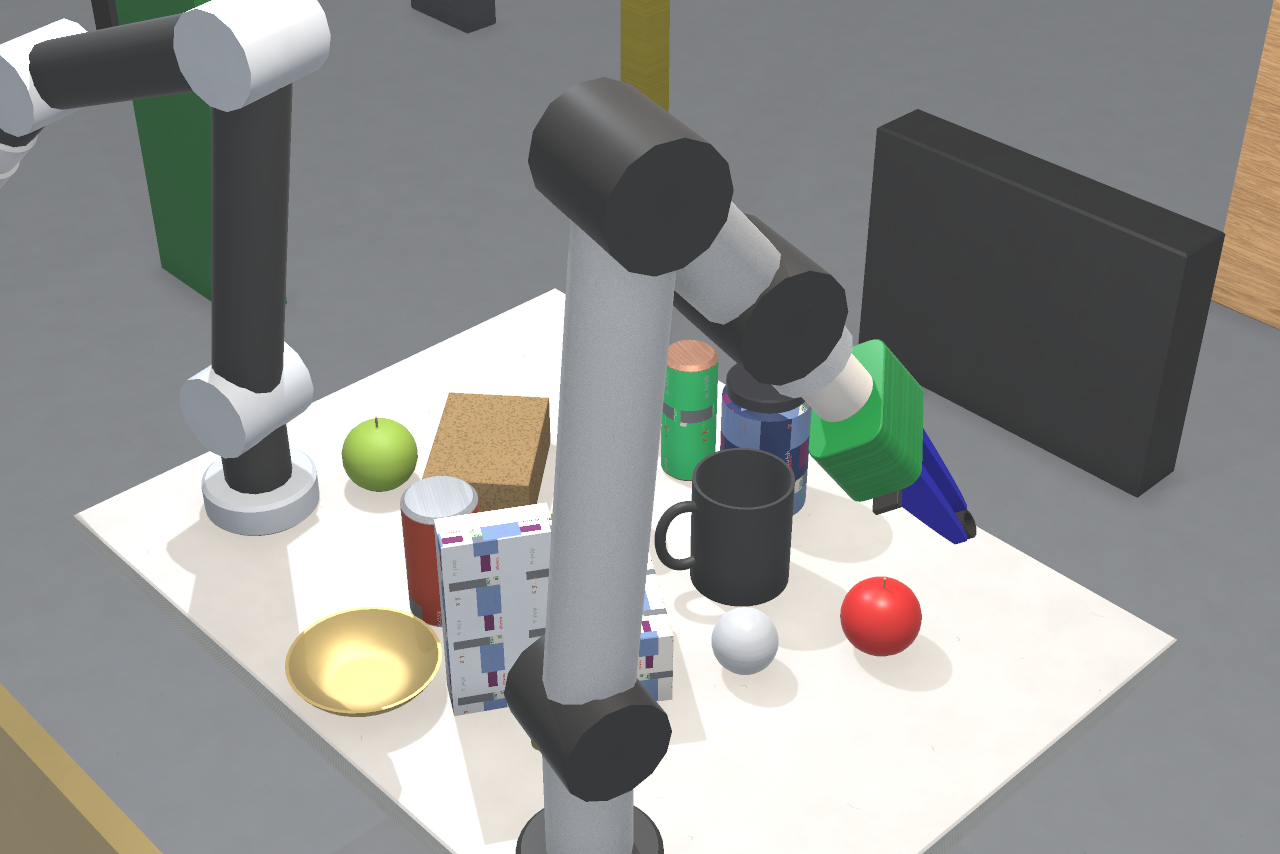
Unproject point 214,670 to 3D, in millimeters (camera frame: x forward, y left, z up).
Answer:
(2409, 572, -327)

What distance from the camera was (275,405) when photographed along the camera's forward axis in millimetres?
1614

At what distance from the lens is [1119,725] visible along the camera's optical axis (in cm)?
232.8

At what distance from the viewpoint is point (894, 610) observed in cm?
149.9

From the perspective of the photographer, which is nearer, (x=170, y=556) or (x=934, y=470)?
(x=934, y=470)

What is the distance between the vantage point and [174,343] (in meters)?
3.073

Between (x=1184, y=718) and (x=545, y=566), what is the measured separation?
1248 millimetres

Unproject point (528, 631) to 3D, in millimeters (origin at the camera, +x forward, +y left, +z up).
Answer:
(1442, 90, -165)

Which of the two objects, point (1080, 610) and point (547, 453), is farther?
point (547, 453)

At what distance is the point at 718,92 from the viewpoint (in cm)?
390.4

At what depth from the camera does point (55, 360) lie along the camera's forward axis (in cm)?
302.9

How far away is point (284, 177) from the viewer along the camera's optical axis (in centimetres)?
146.8

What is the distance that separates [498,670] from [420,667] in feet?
0.282

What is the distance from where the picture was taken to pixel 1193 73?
13.092ft

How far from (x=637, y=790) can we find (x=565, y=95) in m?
0.616

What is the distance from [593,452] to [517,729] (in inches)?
17.71

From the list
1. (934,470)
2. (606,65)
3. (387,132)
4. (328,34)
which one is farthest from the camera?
(606,65)
